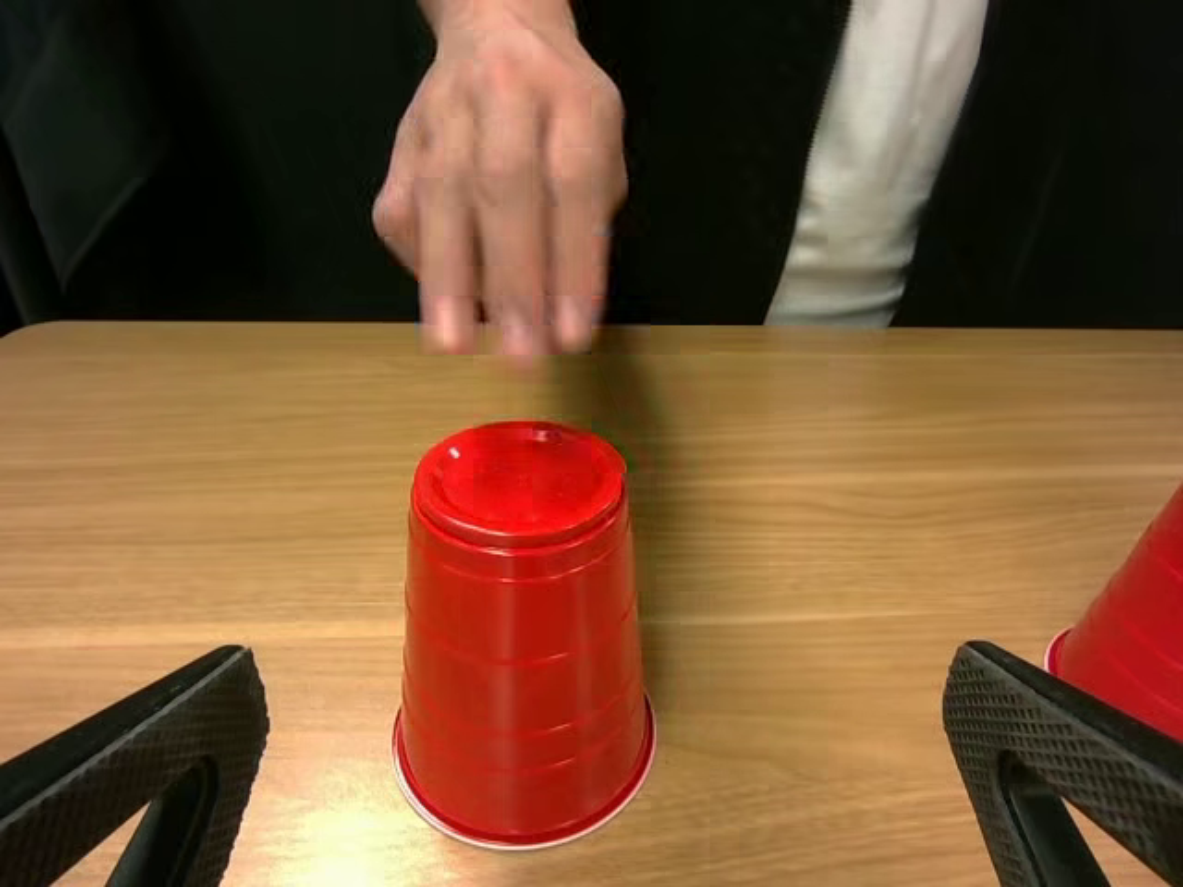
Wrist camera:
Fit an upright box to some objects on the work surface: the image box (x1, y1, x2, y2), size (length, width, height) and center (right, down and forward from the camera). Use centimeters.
red plastic cup: [394, 421, 654, 848], [7.1, 6.7, 11.5], [-2.0, 6.4, 22.3] cm

